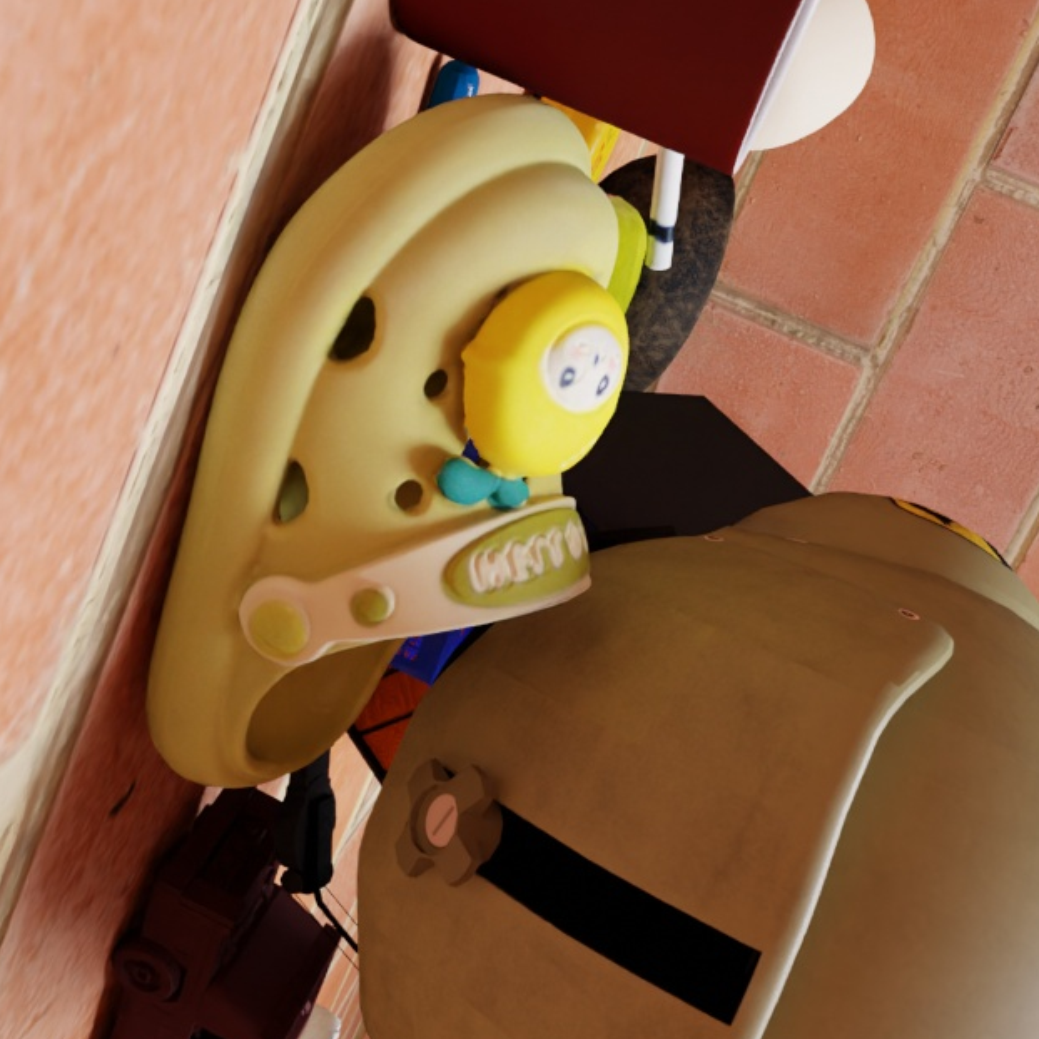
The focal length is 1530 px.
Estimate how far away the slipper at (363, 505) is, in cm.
35.6
